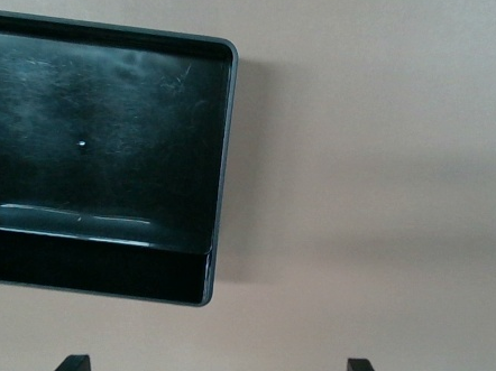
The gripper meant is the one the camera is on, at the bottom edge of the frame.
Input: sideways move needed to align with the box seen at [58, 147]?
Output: The arm's lateral step to align the jaws with the box seen at [58, 147] is 19.6 centimetres to the left.
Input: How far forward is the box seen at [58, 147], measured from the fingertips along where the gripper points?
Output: The forward offset of the box seen at [58, 147] from the gripper's fingertips along the gripper's pointing direction is 32.2 centimetres.
